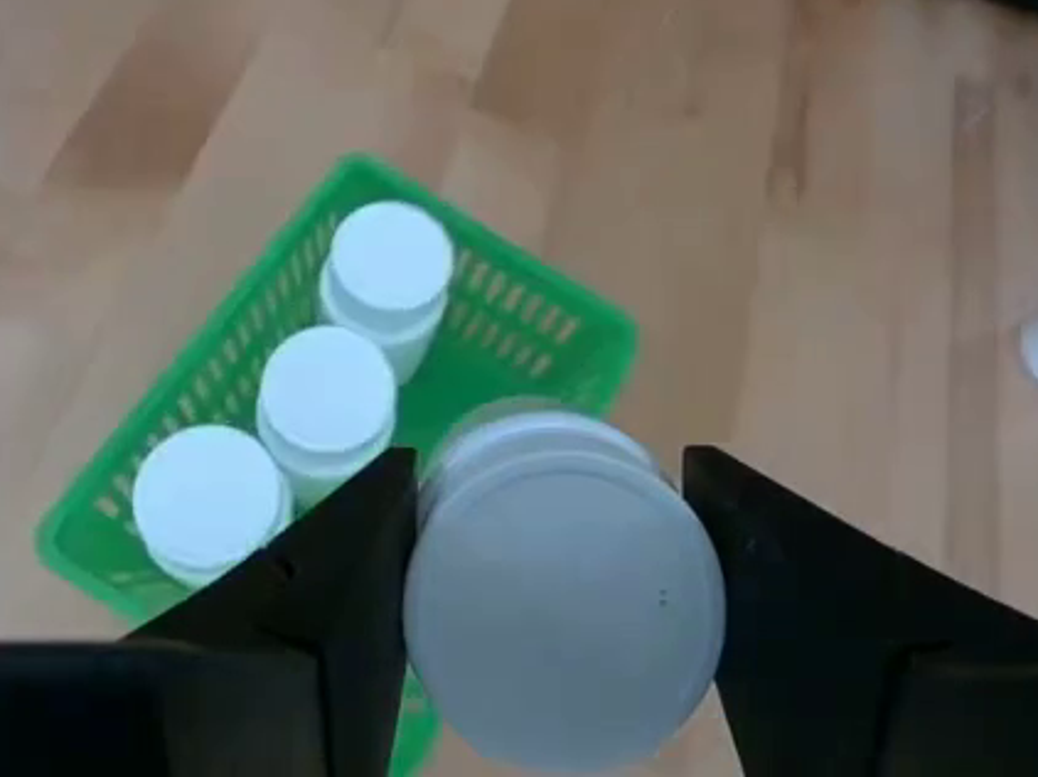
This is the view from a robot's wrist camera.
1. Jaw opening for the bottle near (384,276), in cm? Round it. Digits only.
4
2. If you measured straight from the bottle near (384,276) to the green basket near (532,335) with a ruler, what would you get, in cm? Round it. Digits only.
7
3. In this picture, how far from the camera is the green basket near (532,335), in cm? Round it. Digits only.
28
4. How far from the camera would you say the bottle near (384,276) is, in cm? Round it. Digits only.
23
